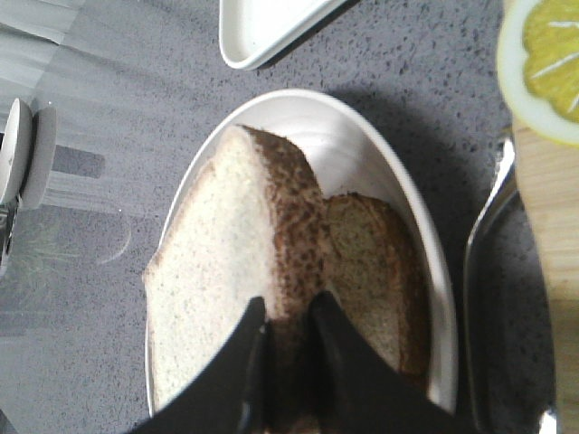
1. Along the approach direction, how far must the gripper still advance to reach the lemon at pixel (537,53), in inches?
1.0 inches.
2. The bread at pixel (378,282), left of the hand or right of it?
Right.
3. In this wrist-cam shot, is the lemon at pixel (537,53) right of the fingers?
Yep.
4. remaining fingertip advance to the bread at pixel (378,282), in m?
0.022 metres.
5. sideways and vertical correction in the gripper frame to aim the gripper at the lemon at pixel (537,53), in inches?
Right: 2.4 inches / up: 2.6 inches.
